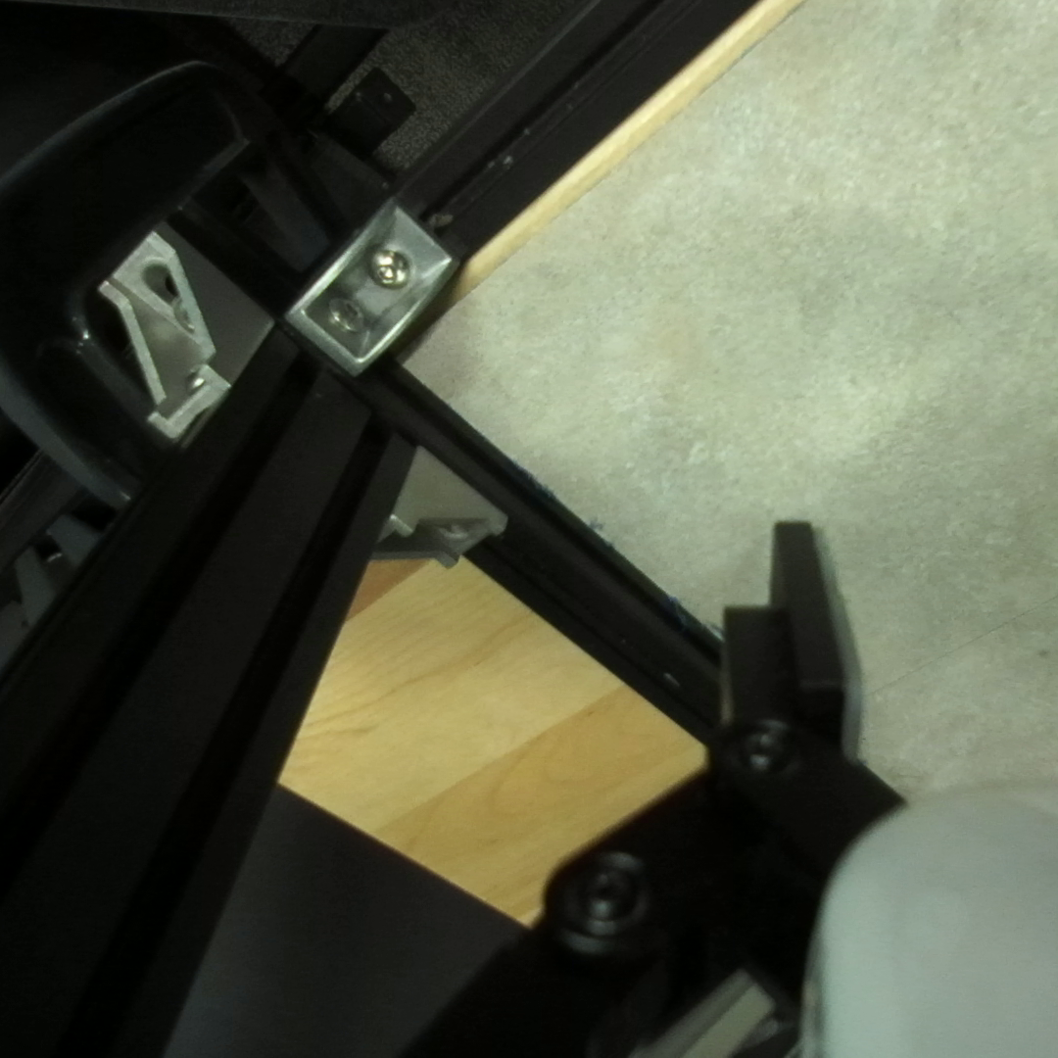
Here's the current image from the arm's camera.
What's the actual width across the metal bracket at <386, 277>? It's about 2.0 centimetres across.
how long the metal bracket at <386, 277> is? 3.4 centimetres.
